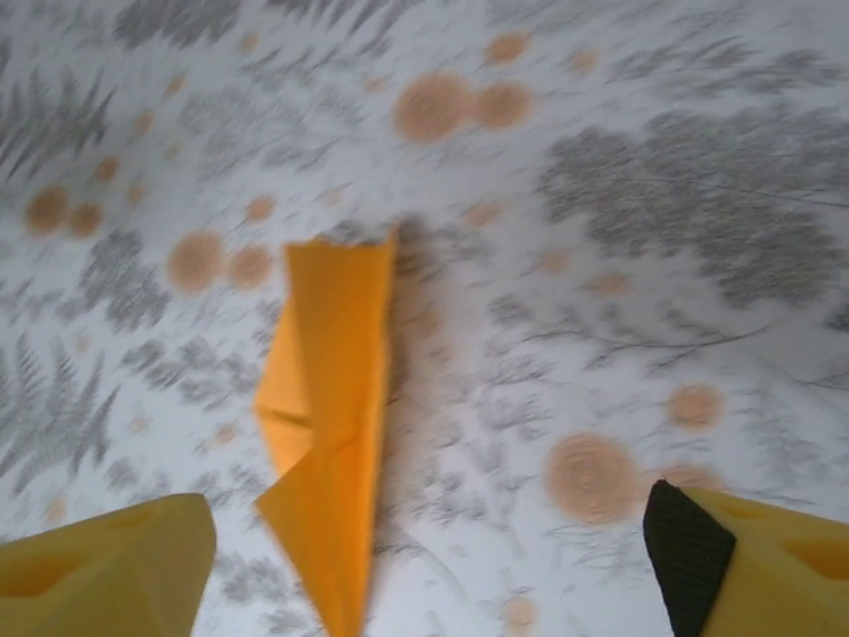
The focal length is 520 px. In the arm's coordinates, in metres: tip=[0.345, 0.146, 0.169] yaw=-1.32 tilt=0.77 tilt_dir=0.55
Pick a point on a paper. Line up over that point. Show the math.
Paper: at (323, 385)
Spot straight below the gripper: (526, 488)
Error right in the image ≈ -0.088 m
Error up in the image ≈ 0.048 m
Image right, in the arm's axes = (cos(yaw), sin(yaw)) = (cos(-1.32), sin(-1.32)) = (0.248, -0.969)
Image up, in the arm's axes = (-sin(yaw), cos(yaw)) = (0.969, 0.248)
Move = error right × image right + error up × image up = -0.088 × (0.248, -0.969) + 0.048 × (0.969, 0.248) = (0.025, 0.097) m
New position = tip + move = (0.345, 0.146) + (0.025, 0.097) = (0.370, 0.243) m
Distance to move = √(0.025² + 0.097²) = 0.100 m
Lined up already (within 0.02 m)? 0.100 ≥ 0.02, so no
